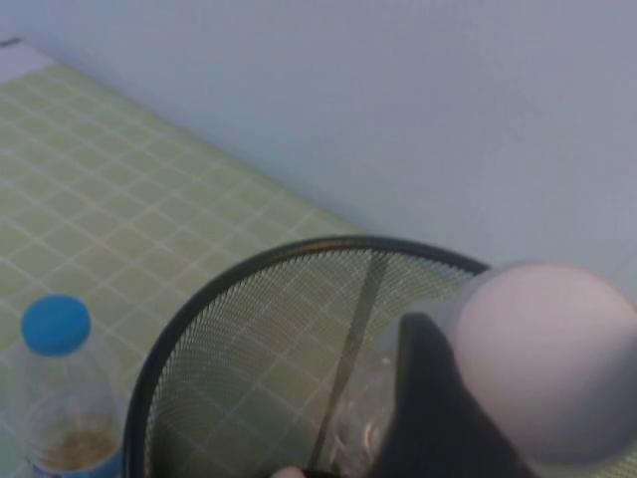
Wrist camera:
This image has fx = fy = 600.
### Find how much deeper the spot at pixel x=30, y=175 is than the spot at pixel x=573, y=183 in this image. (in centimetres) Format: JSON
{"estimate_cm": 17.6}

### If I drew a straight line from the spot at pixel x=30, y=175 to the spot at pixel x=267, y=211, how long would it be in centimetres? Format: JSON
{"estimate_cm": 27.9}

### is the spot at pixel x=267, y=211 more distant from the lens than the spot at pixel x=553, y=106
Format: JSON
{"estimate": true}

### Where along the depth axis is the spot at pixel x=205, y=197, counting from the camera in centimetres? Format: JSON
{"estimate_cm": 74.1}

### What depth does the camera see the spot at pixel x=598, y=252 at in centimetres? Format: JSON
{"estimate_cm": 56.2}

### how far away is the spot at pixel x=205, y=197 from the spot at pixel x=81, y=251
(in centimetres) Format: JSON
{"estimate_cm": 16.1}

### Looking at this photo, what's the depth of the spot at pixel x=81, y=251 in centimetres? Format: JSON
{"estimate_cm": 65.1}

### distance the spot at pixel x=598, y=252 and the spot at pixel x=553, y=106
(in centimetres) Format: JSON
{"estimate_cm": 14.7}

